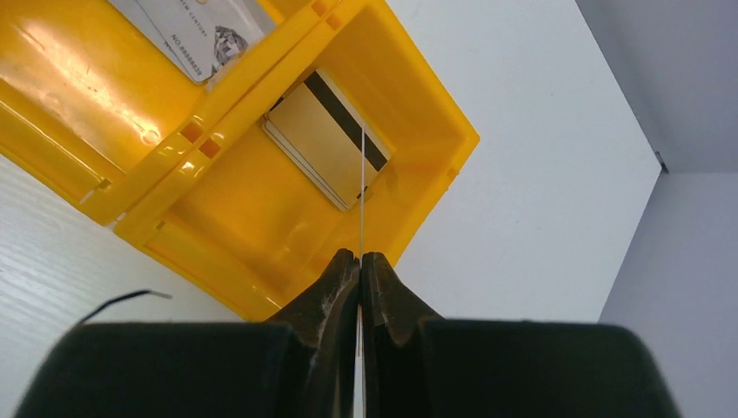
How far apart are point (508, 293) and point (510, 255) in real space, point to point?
39 millimetres
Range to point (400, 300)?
89 millimetres
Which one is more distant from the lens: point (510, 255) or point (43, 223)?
point (510, 255)
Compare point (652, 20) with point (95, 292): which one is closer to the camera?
point (95, 292)
